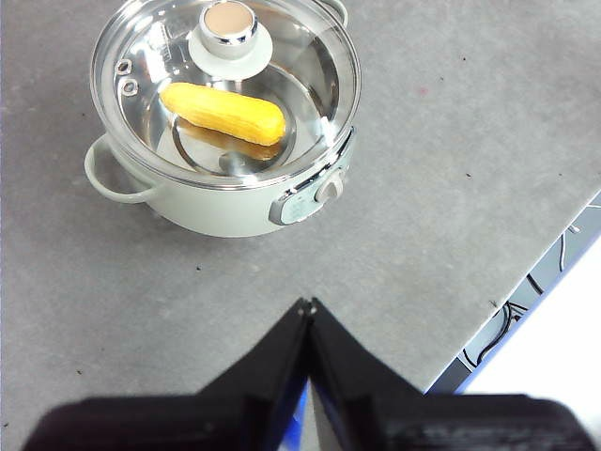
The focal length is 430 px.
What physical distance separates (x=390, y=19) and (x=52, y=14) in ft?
1.51

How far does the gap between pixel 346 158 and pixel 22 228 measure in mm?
351

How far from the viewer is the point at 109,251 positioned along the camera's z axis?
1.503 ft

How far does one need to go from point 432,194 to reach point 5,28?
58.5cm

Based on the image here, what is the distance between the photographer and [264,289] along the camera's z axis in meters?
0.46

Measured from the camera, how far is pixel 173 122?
46.4cm

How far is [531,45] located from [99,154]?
60.6 centimetres

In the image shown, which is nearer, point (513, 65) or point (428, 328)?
point (428, 328)

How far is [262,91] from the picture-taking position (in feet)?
1.63

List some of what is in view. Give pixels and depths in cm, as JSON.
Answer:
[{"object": "pot", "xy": [226, 203], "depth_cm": 37.0}, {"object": "yellow corn", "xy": [224, 111], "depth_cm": 42.9}, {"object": "lid", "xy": [310, 57], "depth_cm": 45.5}]

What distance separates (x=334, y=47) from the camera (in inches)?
16.72

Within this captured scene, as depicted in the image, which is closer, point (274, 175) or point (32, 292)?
point (274, 175)

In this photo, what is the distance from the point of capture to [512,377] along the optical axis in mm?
459

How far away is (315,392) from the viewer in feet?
0.37

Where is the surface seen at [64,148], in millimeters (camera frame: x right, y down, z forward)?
(-280, -89, 495)

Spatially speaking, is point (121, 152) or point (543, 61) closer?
point (121, 152)

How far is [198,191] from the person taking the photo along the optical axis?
354 millimetres

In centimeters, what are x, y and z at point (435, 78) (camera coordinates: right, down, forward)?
(17.6, -20.3, 58.9)
